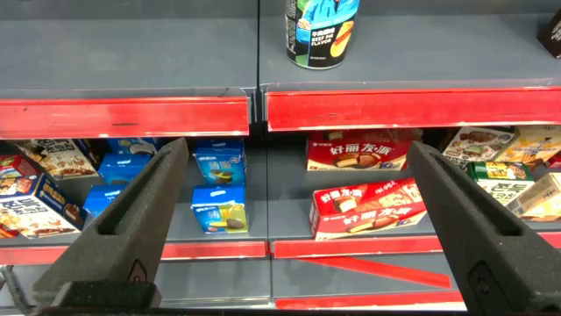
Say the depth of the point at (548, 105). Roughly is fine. 30 cm or so.
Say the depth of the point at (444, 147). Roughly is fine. 62 cm or so.
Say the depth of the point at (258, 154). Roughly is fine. 73 cm or so.
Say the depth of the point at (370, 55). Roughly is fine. 33 cm or so.
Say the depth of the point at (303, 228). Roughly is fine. 61 cm or so.
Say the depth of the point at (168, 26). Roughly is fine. 36 cm or so.
